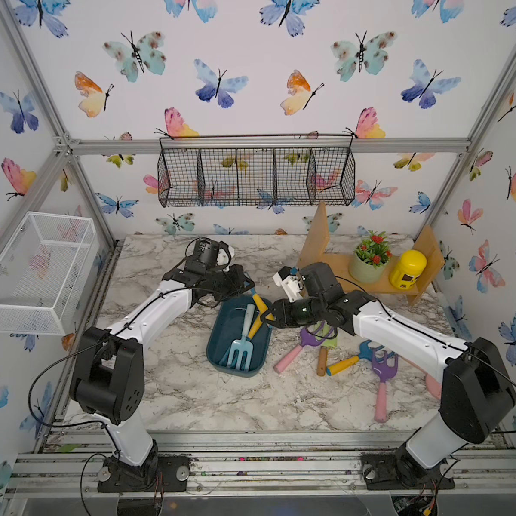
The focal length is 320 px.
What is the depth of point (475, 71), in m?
0.82
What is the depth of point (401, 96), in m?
0.88
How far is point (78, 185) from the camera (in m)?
1.03
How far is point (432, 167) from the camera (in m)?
1.03
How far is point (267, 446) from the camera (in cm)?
81.4
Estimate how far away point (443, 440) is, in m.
0.55
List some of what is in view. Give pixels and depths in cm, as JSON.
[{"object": "potted red flower plant", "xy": [375, 243], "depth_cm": 90.1}, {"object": "yellow canister", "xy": [411, 264], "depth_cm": 92.1}]
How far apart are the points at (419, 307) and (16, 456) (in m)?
1.19
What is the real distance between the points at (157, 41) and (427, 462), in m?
1.09
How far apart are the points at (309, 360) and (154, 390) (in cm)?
43.9
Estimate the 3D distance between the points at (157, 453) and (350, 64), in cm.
101.9
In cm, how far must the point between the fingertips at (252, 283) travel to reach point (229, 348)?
21.1
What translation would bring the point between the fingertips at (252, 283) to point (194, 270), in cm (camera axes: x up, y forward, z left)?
3.4, -17.2, 12.9
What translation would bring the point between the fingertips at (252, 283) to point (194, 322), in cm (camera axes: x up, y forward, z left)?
-12.5, 13.3, 18.0
